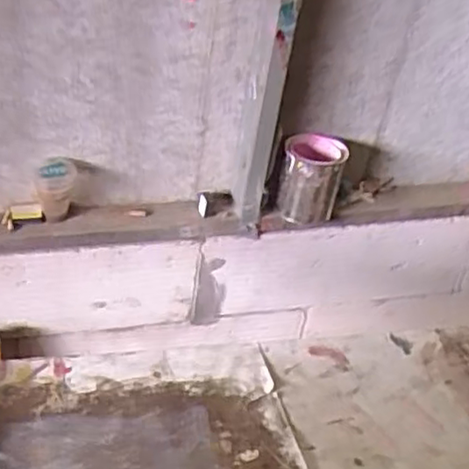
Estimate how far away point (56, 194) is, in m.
1.105
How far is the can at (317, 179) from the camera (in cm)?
120.8
